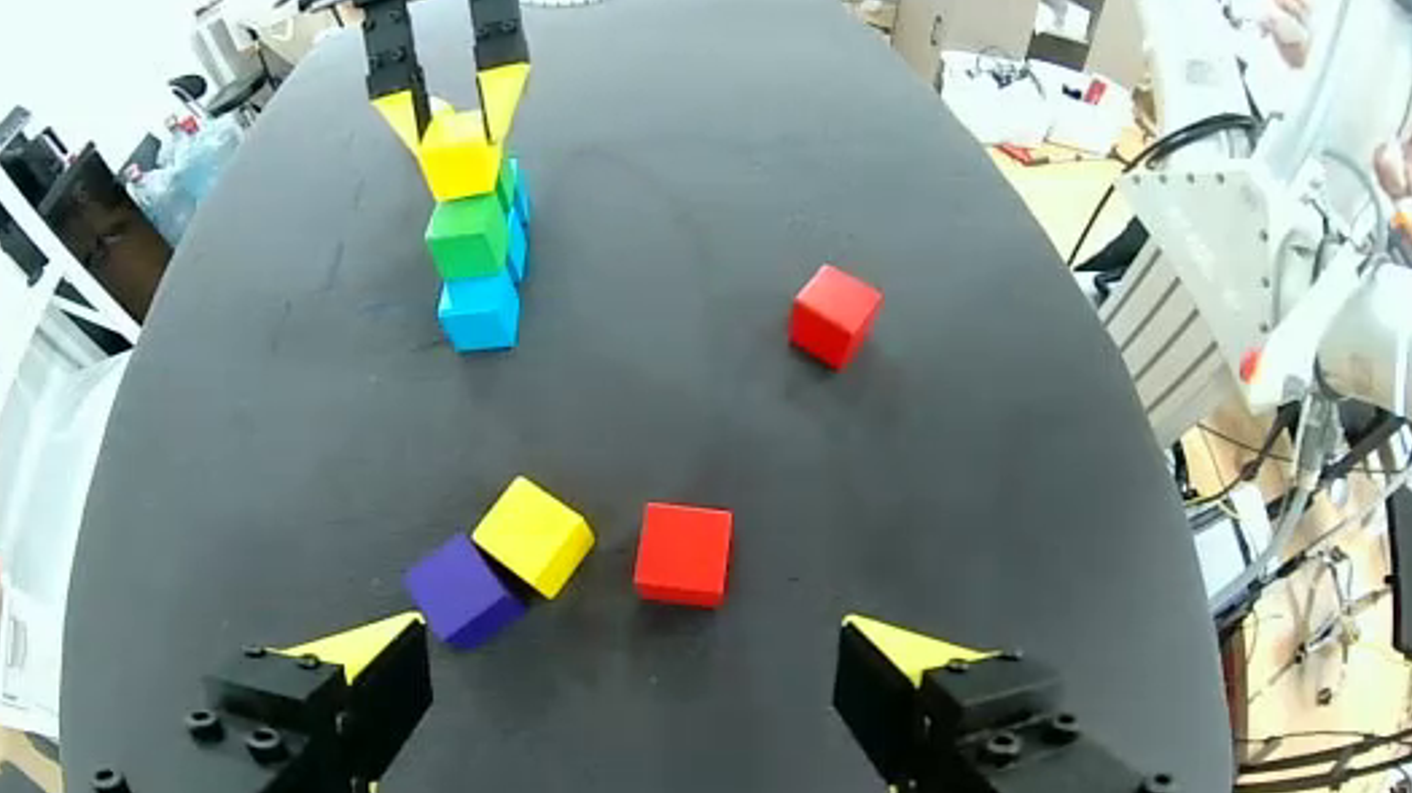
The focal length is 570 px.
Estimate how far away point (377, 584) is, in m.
0.221
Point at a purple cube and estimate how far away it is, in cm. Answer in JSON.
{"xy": [453, 581], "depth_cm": 18.9}
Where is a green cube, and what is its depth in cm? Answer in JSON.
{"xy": [472, 229], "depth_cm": 23.5}
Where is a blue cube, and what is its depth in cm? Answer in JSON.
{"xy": [477, 310], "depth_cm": 25.1}
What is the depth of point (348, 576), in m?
0.224
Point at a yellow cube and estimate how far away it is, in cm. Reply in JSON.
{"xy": [536, 538], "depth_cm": 19.4}
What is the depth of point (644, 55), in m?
0.421
